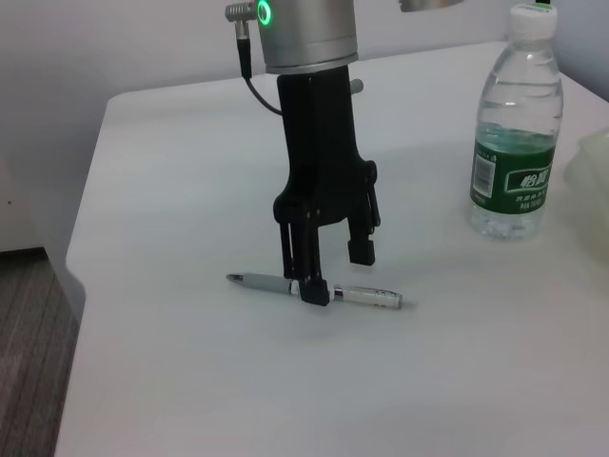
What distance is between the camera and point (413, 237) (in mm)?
491

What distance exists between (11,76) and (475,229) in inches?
24.93

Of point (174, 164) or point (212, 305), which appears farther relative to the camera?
point (174, 164)

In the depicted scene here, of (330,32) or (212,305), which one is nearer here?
(330,32)

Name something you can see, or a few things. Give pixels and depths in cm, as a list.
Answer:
- bottle [517, 132]: 42.2 cm
- pen [366, 296]: 42.4 cm

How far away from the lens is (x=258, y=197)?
0.561m

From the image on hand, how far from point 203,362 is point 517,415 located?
0.662 ft

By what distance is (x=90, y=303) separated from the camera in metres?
0.451

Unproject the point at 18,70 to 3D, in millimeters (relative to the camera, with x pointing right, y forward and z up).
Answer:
(-384, 764, 209)

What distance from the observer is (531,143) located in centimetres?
42.4

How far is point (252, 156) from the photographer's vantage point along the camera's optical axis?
0.633 m

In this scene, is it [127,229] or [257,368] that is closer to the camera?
[257,368]

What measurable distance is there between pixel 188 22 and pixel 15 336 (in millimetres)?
1131

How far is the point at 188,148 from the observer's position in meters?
0.659

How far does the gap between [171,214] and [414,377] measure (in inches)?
11.34

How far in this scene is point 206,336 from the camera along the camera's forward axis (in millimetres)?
412

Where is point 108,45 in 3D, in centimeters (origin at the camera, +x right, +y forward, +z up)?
(-26.9, 77.1, 24.5)

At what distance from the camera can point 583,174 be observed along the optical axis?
471 mm
